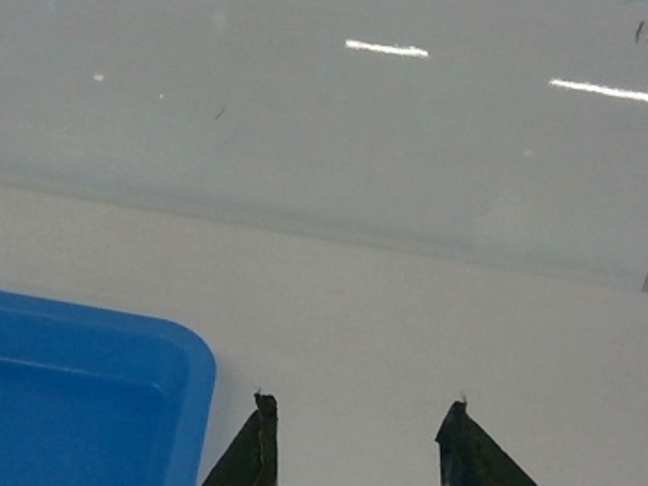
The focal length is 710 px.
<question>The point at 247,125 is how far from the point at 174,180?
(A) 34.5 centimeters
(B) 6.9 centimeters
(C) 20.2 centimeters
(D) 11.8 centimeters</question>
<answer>B</answer>
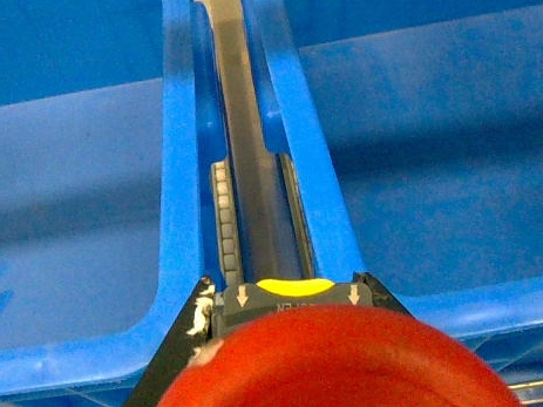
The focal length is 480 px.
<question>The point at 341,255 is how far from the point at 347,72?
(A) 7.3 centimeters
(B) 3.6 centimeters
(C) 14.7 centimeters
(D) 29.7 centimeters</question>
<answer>D</answer>
